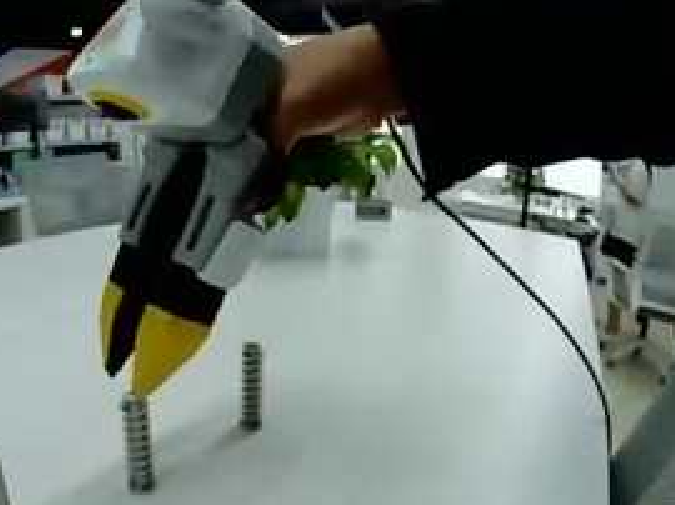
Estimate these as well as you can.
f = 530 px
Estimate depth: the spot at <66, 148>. ~515.1 cm
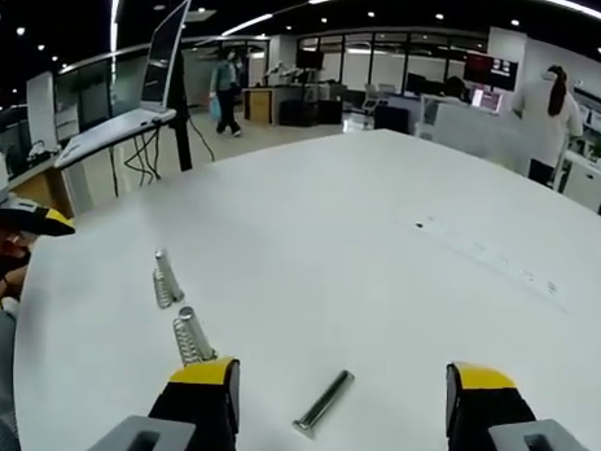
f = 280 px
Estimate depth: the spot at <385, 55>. ~502.0 cm
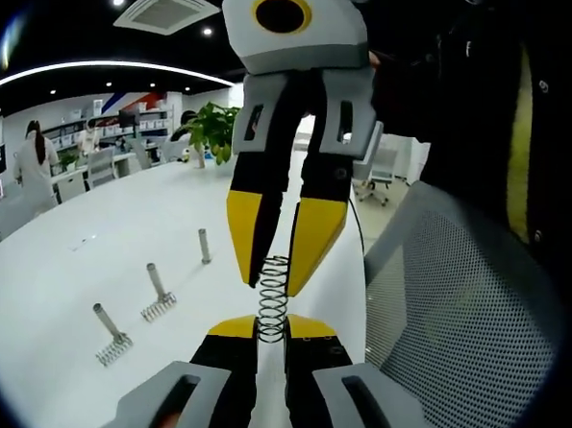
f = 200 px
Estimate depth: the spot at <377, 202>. ~333.7 cm
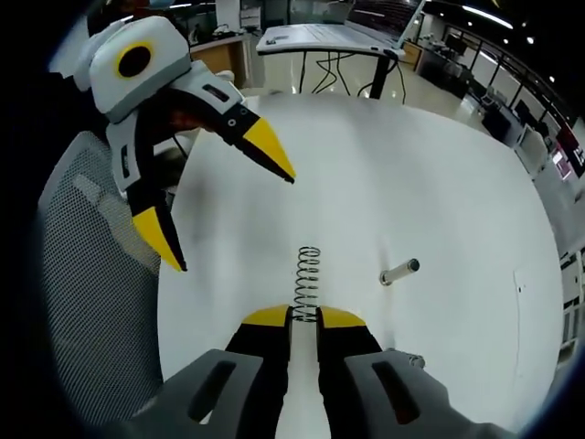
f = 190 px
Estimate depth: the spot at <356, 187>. ~24.4 cm
